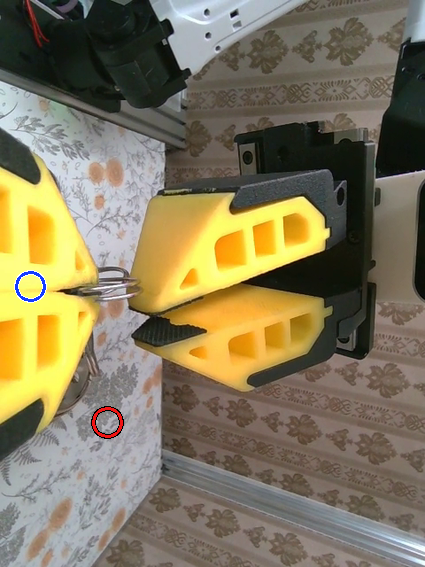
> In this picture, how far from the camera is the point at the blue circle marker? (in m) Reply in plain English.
The point at the blue circle marker appears at a camera distance of 0.060 metres.
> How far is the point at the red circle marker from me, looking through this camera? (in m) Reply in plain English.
From the lens, the point at the red circle marker is about 0.563 metres away.
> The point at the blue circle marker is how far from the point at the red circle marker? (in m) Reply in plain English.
A string stretched from the point at the red circle marker to the point at the blue circle marker would measure 0.568 metres.
